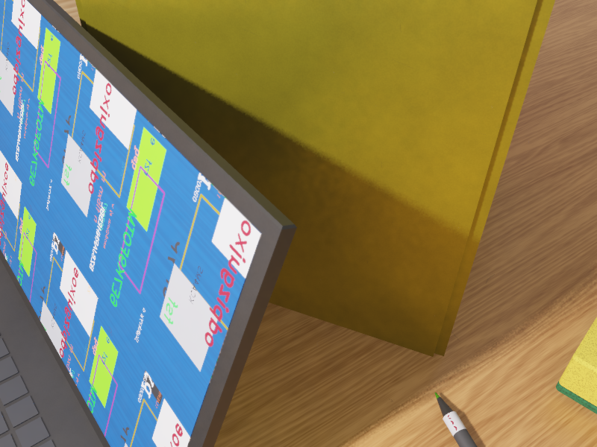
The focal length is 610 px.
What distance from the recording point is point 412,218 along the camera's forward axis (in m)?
0.37

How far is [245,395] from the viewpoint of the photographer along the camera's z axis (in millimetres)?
419

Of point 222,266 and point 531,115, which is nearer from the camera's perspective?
point 222,266

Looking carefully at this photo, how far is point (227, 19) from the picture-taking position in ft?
1.07

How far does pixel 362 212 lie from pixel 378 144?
0.05 meters

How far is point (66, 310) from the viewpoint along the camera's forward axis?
397 mm

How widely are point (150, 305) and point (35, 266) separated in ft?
0.53

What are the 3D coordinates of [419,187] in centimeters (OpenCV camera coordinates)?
(6.9, -2.1, 35.0)

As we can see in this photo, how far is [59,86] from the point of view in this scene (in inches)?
14.47

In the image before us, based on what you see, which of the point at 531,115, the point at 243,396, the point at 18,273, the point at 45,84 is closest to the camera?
the point at 45,84

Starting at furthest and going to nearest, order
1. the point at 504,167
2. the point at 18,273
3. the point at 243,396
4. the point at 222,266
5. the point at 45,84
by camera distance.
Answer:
1. the point at 504,167
2. the point at 18,273
3. the point at 243,396
4. the point at 45,84
5. the point at 222,266

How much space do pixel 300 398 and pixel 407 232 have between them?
138 mm

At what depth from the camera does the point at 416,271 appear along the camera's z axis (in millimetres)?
394

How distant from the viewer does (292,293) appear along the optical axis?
45.9 centimetres

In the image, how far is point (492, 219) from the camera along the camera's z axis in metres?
0.55

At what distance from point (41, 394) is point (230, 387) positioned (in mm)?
193

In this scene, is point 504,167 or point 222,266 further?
point 504,167

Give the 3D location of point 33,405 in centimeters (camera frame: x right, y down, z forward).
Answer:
(-17.1, 11.8, 39.6)

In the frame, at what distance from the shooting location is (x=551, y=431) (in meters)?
0.40

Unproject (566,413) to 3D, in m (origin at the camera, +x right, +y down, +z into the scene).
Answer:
(0.181, 0.128, 0.412)

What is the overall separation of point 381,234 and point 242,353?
151 mm

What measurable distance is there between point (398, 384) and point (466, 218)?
14.0 centimetres

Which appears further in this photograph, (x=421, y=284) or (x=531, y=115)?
(x=531, y=115)
